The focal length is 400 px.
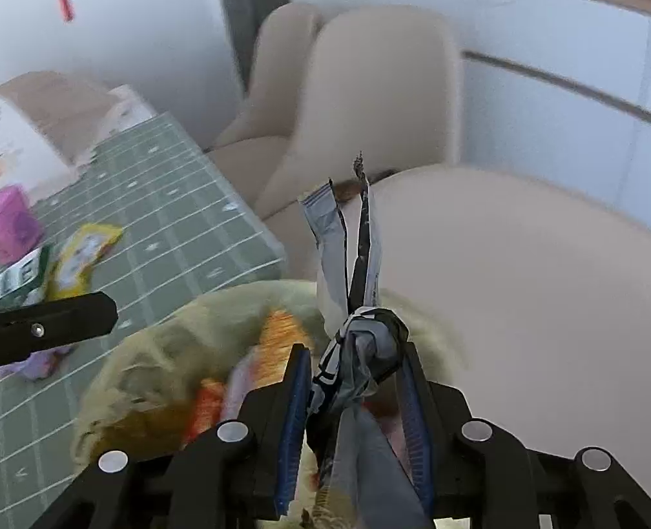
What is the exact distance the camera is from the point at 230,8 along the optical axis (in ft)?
5.821

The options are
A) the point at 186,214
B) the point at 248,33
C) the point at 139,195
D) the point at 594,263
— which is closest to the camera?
the point at 594,263

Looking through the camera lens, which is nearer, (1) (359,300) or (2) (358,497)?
(2) (358,497)

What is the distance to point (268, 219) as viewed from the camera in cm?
104.1

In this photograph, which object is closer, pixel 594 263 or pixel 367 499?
pixel 367 499

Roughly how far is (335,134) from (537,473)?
96.6 centimetres

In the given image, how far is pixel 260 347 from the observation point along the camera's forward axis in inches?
10.39

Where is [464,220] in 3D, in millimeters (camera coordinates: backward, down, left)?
(-232, -27, -84)

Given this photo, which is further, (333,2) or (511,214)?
(333,2)

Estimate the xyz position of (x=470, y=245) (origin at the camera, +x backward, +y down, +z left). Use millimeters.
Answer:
(-230, -11, -87)

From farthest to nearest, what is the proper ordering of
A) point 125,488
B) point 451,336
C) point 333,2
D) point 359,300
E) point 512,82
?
point 333,2, point 512,82, point 451,336, point 359,300, point 125,488

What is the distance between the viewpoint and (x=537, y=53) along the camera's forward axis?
643 mm

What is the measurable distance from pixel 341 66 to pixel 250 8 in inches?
45.31

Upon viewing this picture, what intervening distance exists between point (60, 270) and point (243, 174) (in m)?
0.876

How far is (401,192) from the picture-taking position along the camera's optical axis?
0.256m

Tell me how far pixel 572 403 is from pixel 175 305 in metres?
0.321

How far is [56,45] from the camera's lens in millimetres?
1501

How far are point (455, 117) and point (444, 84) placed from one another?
0.071 meters

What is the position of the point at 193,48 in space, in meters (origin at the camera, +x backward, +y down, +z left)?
(-1.967, -1.234, 0.779)

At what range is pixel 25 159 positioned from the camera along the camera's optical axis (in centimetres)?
57.5

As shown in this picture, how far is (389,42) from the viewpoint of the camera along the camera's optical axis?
0.759 metres

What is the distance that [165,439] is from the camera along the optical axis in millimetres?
226

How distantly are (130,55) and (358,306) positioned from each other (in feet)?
7.567
